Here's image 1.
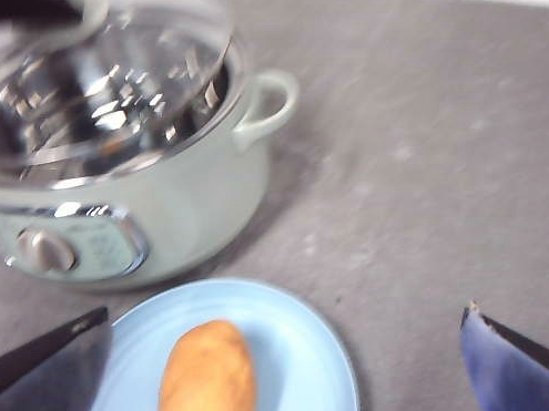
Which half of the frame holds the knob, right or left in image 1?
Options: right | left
left
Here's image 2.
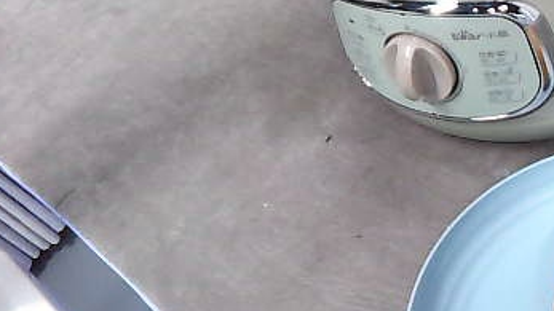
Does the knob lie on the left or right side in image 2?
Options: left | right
right
